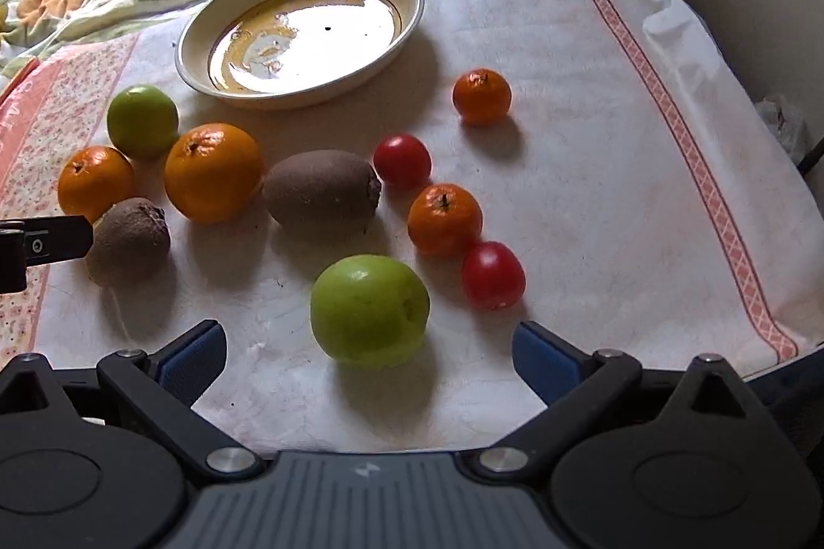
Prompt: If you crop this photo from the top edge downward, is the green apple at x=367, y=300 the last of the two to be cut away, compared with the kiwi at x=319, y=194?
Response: Yes.

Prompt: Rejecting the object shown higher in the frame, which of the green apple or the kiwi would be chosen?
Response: The green apple.

